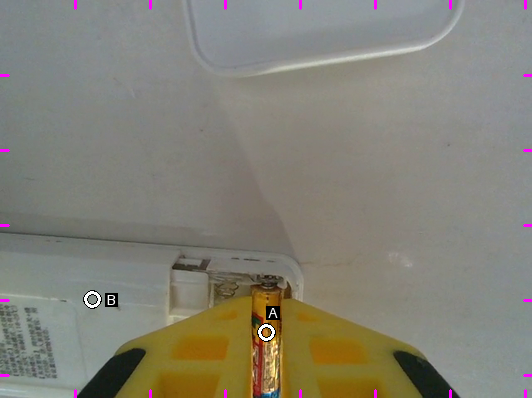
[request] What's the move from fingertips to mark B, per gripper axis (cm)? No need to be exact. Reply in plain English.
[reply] About 5 centimeters to the left, 1 centimeter up and 0 centimeters back.
